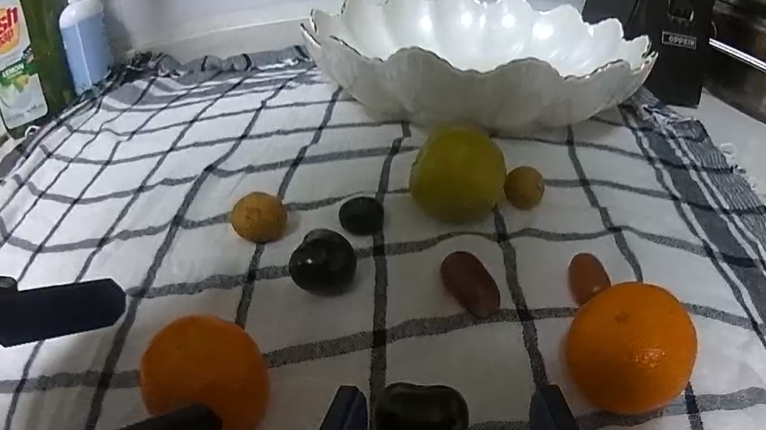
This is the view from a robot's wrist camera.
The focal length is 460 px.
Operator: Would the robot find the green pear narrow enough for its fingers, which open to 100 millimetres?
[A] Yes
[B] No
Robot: A
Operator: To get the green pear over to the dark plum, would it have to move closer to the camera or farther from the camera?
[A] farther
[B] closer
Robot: B
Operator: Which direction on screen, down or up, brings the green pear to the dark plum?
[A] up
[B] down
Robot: B
